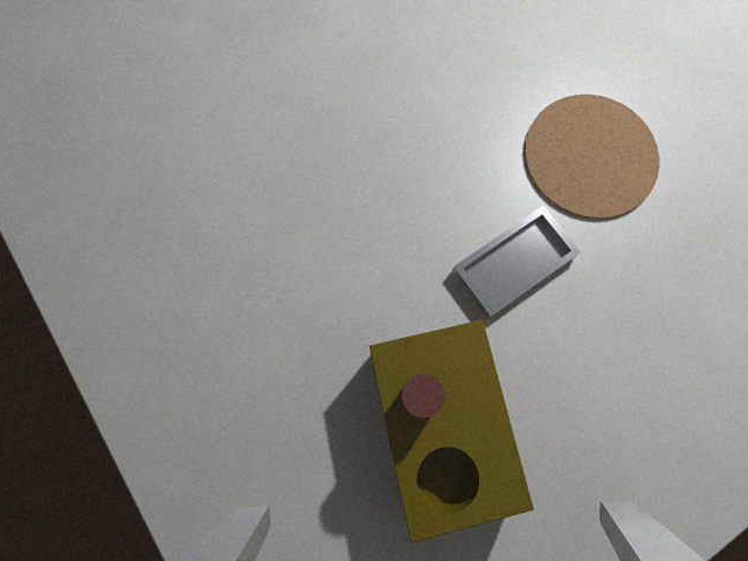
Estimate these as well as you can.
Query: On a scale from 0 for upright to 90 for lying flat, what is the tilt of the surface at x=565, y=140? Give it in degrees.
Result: 90
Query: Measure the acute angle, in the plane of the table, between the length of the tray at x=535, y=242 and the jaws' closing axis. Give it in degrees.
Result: 34
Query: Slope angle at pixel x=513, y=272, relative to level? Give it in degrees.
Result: 0
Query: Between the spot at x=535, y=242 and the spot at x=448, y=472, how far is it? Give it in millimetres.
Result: 165
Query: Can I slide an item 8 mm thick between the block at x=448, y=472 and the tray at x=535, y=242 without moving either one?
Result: yes
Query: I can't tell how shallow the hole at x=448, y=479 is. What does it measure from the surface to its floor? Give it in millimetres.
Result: 26
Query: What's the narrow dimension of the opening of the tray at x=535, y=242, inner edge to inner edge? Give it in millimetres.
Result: 33
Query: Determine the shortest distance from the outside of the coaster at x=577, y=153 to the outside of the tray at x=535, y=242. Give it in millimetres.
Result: 12
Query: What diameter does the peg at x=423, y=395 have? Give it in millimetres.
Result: 22
